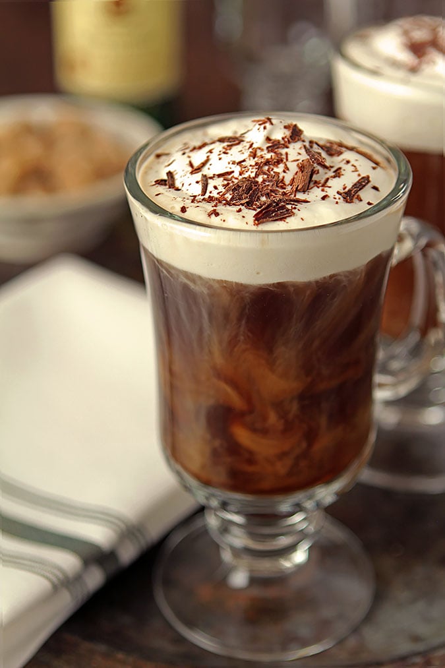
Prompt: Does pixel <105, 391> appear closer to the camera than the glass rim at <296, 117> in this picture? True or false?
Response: false

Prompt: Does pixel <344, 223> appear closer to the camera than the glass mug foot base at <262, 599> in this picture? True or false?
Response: true

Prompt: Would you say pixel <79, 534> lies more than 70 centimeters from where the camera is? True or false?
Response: false

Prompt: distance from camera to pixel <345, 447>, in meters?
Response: 0.413 meters

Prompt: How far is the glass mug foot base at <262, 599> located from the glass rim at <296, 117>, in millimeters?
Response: 148 millimeters

